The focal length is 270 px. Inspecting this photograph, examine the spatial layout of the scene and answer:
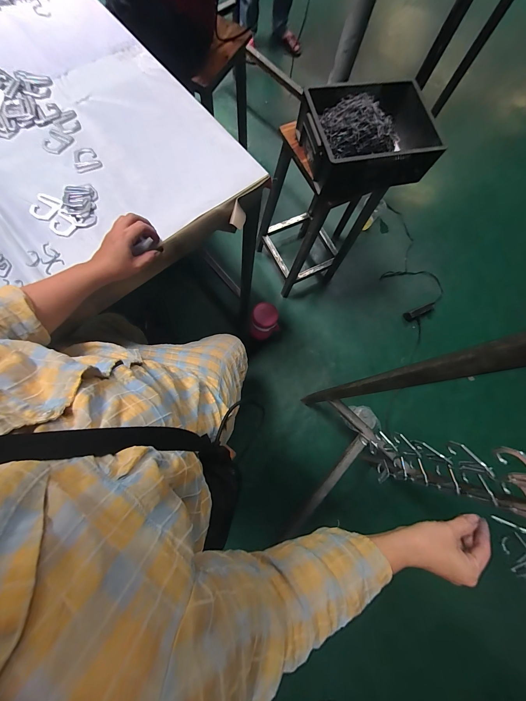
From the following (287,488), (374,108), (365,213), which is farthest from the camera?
(287,488)

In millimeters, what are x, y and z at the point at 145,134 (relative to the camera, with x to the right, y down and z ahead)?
(-240, -443, 555)

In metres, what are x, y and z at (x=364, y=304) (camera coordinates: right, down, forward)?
(0.534, -0.241, 1.423)

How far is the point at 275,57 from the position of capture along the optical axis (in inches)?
68.95

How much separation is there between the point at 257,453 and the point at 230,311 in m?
0.656

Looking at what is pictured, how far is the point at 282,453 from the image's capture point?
118.0 cm

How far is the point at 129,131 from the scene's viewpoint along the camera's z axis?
1.820 feet

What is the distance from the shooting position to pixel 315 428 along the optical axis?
1.221 m

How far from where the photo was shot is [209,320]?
1.305 metres

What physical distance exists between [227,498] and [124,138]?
0.694 metres

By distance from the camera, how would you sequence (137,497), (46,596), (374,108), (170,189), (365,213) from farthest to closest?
1. (365,213)
2. (374,108)
3. (170,189)
4. (137,497)
5. (46,596)

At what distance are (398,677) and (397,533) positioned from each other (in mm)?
1642

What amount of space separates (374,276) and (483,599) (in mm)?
1577

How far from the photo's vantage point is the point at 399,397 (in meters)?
1.306

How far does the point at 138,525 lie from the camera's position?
0.177 m

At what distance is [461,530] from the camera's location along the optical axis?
1.159 ft

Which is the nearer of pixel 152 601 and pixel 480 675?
pixel 152 601

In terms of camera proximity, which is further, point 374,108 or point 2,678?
point 374,108

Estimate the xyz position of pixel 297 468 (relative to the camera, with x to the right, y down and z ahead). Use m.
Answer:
(0.146, 0.504, 1.155)

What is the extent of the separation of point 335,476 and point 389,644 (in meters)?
1.262

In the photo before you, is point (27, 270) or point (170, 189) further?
point (170, 189)

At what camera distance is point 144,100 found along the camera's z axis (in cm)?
58.8

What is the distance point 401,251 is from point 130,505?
1691mm
